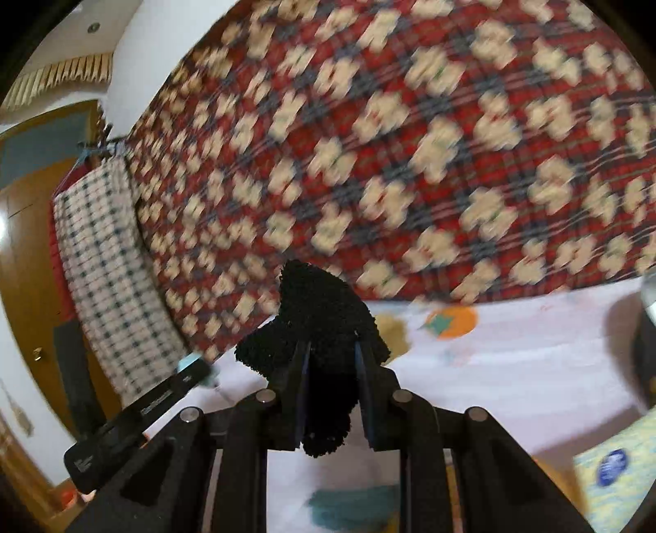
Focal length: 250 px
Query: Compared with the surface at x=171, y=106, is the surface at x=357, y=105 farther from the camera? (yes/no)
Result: No
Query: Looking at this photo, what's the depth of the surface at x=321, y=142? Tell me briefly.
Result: 34.1 centimeters from the camera.
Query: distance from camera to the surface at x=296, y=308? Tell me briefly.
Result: The surface at x=296, y=308 sits about 14.0 centimeters away.
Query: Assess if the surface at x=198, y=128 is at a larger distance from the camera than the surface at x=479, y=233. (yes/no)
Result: Yes
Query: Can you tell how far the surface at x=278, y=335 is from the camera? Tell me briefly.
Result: Roughly 14.6 centimeters from the viewpoint.
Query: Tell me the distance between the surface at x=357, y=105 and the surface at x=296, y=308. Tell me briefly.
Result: Estimated: 30.9 centimeters.
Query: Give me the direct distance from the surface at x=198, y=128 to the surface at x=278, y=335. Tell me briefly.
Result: Straight line: 58.4 centimeters.
